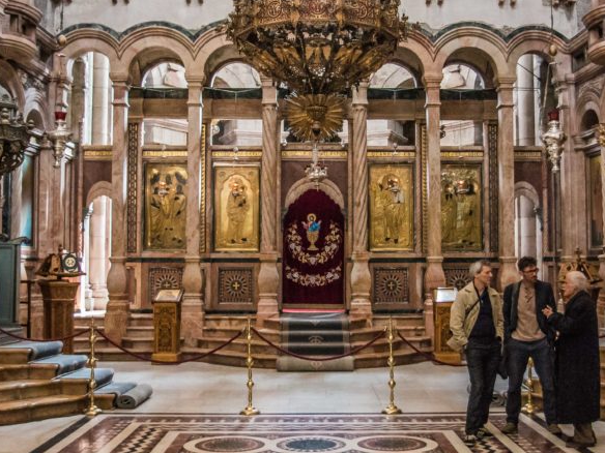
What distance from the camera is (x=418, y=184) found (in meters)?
14.6

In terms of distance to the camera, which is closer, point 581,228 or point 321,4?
point 321,4

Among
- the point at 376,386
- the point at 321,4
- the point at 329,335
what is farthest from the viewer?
the point at 329,335

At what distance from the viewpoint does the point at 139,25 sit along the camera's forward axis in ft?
45.6

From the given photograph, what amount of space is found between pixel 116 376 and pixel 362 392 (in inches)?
136

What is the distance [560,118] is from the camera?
13682 millimetres

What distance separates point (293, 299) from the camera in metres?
15.1

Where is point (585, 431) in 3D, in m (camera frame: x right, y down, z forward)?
(2.26, 1.64, 5.99)

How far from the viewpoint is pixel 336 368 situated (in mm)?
11222

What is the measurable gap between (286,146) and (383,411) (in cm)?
796

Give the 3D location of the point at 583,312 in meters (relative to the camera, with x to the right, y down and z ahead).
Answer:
(2.22, 0.68, 5.90)

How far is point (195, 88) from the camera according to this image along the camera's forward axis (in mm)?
13687

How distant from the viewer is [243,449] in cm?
625

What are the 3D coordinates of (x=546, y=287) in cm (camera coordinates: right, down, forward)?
(204, 51, 627)

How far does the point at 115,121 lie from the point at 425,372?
7022mm

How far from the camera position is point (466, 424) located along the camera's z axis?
6.38m

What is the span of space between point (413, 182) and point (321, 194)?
73.2 inches

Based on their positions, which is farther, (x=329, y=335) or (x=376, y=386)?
(x=329, y=335)

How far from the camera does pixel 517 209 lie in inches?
724

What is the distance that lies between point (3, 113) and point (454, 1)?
335 inches

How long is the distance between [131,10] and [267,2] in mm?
7360

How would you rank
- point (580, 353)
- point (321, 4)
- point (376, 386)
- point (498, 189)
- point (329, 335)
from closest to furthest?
point (580, 353) < point (321, 4) < point (376, 386) < point (329, 335) < point (498, 189)
